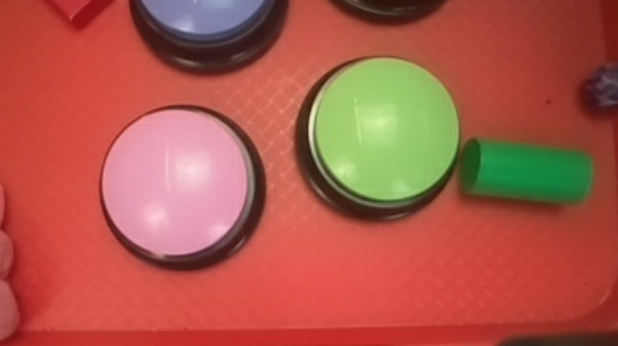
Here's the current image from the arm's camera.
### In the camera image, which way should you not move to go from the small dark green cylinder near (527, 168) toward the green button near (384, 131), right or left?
right

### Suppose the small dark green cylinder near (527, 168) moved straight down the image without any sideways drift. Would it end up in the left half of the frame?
no

